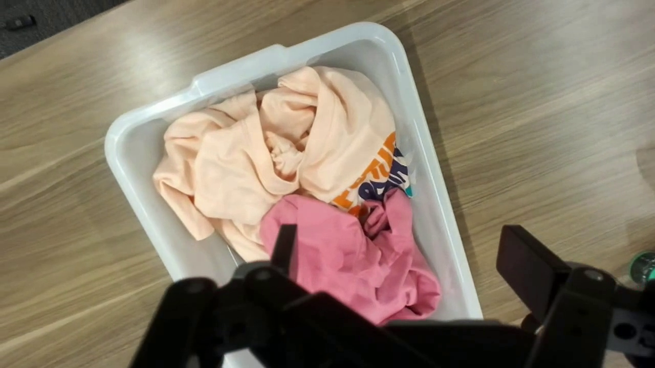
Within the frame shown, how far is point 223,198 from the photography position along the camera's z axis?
0.36m

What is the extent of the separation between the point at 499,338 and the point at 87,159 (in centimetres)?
45.2

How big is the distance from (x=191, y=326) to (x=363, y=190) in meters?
0.31

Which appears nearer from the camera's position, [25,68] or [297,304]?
[297,304]

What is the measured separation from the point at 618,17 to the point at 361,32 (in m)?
0.32

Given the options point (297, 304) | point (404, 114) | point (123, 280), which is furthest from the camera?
point (123, 280)

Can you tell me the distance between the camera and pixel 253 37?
0.39 m

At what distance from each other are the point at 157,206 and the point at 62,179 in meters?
0.16

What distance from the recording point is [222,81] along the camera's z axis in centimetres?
30.1

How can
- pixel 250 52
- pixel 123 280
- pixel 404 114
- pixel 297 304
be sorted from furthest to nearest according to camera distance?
pixel 123 280 > pixel 250 52 > pixel 404 114 > pixel 297 304

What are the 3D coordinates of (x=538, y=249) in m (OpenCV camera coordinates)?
(0.074, 0.023, 0.133)

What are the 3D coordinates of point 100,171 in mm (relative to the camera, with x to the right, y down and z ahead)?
(-255, -16, 420)

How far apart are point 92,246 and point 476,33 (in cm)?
50.3

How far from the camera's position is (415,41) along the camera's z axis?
0.41m

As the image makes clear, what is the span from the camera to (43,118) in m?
0.40

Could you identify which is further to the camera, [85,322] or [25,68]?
[85,322]

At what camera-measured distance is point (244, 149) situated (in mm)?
341

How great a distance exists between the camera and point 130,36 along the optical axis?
1.247ft

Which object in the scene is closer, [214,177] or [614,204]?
[214,177]

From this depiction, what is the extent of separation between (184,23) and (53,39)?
0.13m

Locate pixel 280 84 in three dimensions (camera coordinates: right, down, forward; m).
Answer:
(-0.044, -0.093, 0.343)

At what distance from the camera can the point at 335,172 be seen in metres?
0.36

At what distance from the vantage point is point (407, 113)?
0.34 metres
